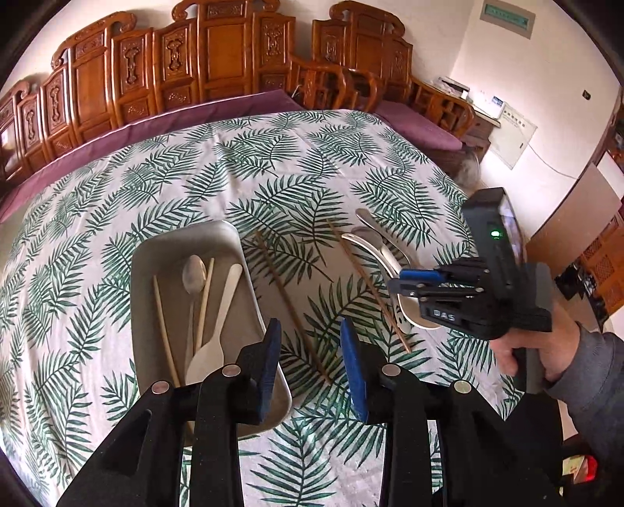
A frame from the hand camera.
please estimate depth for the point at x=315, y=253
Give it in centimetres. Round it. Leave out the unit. 30
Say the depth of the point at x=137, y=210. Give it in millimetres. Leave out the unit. 305
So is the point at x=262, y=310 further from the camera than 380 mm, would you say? Nope
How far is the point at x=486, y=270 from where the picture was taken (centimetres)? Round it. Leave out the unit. 20
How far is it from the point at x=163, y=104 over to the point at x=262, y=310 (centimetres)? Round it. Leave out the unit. 117
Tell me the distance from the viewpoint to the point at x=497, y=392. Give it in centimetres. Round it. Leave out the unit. 22
